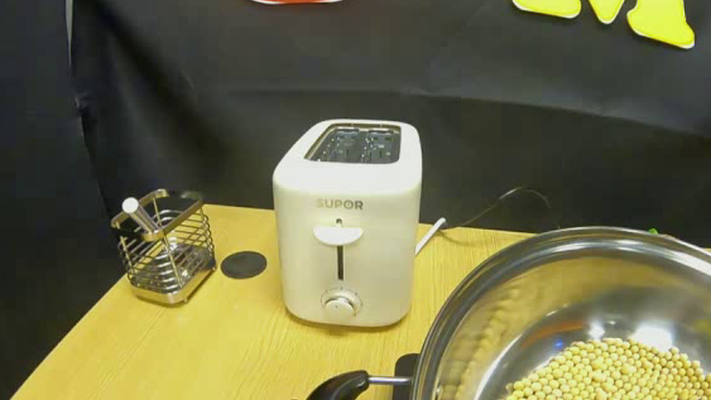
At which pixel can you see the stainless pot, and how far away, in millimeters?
(620, 369), 183 millimeters

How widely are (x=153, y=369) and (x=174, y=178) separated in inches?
16.35

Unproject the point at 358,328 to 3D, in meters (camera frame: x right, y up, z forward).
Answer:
(0.001, -0.130, 0.342)

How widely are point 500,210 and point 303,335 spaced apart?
15.48 inches

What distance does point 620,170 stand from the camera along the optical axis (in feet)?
1.79

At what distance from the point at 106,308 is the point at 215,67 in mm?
395

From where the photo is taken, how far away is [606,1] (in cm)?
46.0

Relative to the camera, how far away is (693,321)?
185mm

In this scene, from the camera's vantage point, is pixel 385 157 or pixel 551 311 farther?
pixel 385 157

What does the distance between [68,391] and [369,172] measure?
0.33 meters

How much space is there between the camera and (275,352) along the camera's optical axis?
0.31 metres

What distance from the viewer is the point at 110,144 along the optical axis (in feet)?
1.89

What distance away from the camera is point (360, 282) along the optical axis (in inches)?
12.43

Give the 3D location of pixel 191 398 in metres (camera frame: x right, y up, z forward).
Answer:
(-0.127, -0.166, 0.253)

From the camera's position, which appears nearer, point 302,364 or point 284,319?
point 302,364

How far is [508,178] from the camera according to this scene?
574mm

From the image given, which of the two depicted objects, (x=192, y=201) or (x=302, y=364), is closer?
(x=302, y=364)

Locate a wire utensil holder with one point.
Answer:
(167, 244)

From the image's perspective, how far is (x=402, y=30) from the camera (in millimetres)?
510
